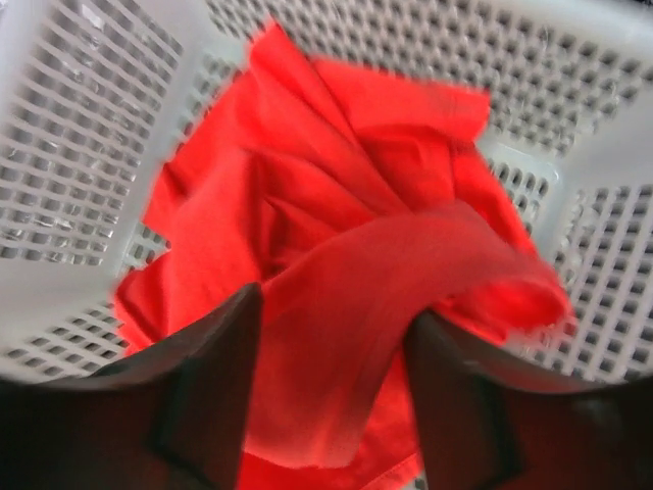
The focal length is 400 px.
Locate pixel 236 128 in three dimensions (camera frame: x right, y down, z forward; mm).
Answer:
(-57, -73, 242)

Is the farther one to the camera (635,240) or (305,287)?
(635,240)

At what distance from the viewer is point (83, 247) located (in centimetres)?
25.2

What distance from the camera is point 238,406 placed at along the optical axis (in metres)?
0.127

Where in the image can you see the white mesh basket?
(82,184)

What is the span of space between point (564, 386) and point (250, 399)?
11.0cm

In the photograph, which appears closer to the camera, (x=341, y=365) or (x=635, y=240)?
(x=341, y=365)

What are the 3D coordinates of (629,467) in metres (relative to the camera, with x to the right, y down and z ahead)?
(0.031, 0.023, 0.042)

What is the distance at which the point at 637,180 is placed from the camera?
8.45 inches

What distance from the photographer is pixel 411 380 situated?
0.447 ft

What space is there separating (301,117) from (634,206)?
18.5 centimetres

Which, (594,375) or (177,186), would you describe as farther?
(177,186)

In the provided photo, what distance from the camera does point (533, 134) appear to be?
9.81 inches

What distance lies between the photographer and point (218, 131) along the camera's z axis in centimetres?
25.3

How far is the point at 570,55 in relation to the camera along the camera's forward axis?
19.1 cm

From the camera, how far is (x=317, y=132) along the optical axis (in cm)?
21.3

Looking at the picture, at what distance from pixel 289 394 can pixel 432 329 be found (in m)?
0.065

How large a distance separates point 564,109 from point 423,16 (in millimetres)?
94
